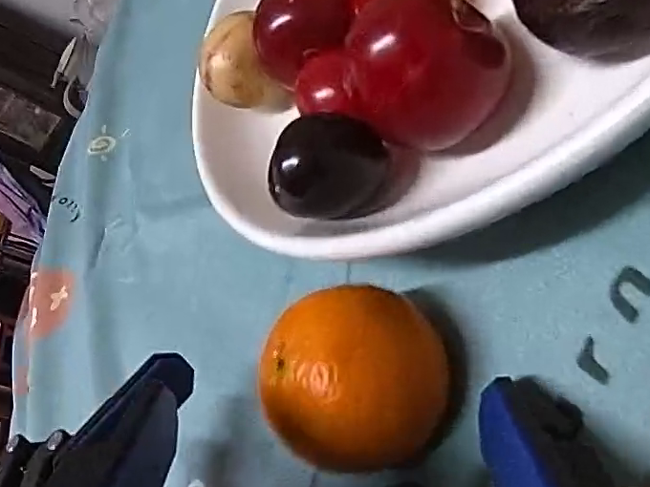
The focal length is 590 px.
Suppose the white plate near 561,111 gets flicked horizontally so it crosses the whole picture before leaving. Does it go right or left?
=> left
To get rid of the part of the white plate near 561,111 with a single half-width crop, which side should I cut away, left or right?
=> right
